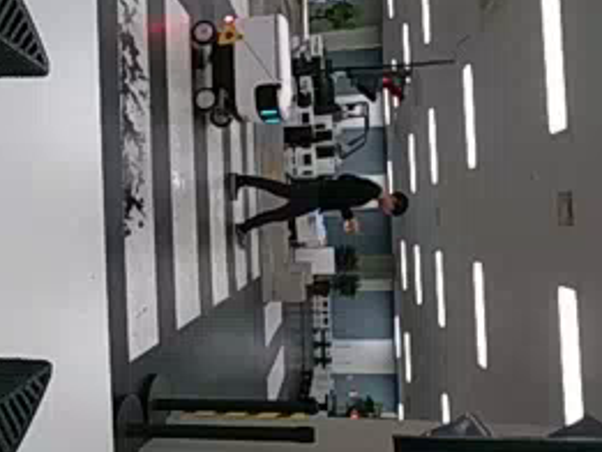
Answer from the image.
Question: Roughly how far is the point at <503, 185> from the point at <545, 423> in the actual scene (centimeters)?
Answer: Just about 221.6 centimeters.

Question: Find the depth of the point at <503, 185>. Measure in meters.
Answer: Close to 5.329 meters.

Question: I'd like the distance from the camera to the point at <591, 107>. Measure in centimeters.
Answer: I'd say 353.5 centimeters.

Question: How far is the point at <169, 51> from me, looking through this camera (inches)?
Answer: I'd estimate 124.5 inches.

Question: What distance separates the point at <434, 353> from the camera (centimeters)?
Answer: Close to 922.8 centimeters.

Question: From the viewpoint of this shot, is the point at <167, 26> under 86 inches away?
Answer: No.

